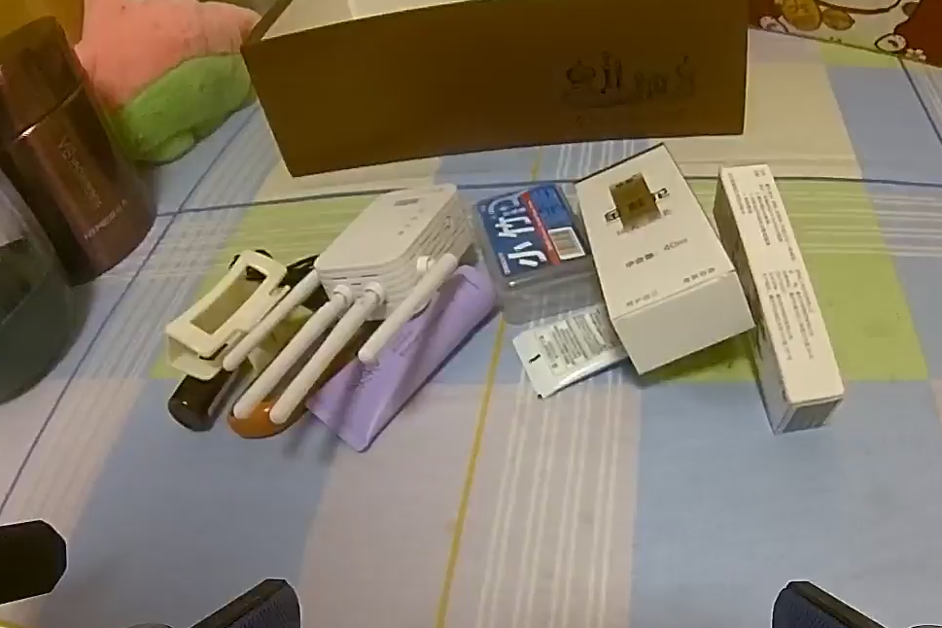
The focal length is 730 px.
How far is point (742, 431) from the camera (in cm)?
32.5
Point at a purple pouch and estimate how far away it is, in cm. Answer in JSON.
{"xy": [356, 404], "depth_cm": 35.3}
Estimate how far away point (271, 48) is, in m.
0.420
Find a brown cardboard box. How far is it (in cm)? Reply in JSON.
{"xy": [567, 23], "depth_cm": 41.0}
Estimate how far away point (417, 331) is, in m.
0.360
